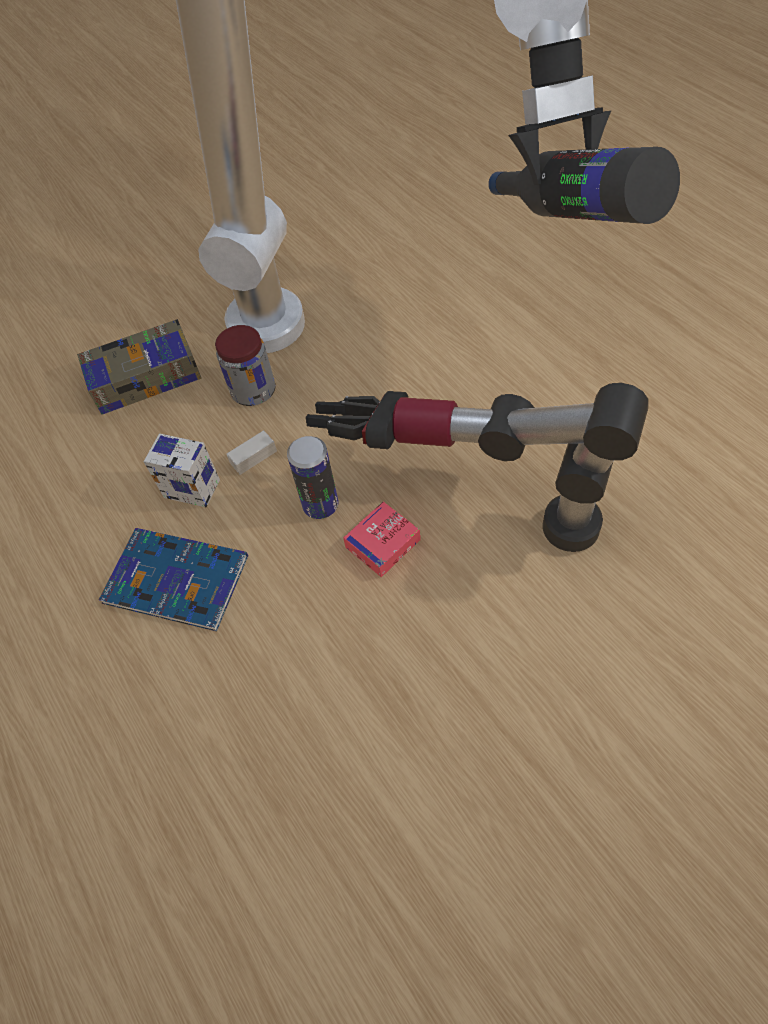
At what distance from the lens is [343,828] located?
903mm

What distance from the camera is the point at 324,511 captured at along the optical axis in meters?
1.11

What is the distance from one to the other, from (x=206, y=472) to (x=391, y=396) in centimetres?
29.0

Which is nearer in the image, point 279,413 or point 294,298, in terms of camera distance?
point 279,413

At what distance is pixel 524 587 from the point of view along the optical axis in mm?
1049

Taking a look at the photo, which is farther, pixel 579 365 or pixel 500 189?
pixel 579 365

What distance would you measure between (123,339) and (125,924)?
85.3 centimetres

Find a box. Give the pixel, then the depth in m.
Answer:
(182, 470), 1.080 m

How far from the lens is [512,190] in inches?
40.74

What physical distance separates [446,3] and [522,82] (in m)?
0.39

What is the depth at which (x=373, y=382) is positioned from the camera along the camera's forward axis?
126.1 centimetres

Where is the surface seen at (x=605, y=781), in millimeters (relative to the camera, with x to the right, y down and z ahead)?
(256, 312, 909)

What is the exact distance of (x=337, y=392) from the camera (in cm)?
125.6

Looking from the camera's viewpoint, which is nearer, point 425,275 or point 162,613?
point 162,613

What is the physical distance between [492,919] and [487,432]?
21.89 inches

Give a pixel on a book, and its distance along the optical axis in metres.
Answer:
(175, 578), 1.081 metres

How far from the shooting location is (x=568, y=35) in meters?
0.85

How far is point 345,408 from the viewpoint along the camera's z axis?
109.1 cm

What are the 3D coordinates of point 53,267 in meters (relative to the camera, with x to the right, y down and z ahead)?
(-0.620, -0.458, 1.472)
